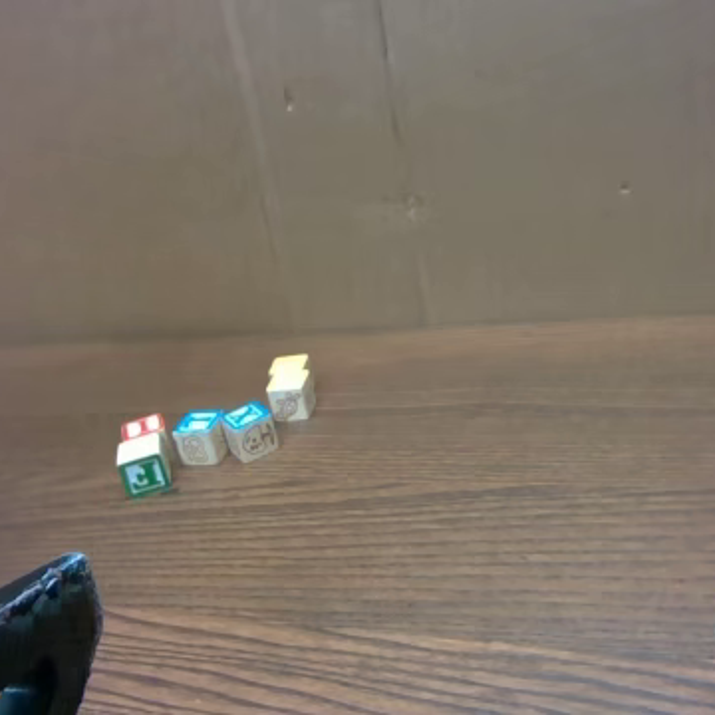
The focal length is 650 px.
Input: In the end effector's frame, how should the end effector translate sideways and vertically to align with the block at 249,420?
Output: left 0.116 metres; down 0.167 metres
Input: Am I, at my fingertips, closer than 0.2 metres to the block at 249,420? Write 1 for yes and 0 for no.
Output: 0
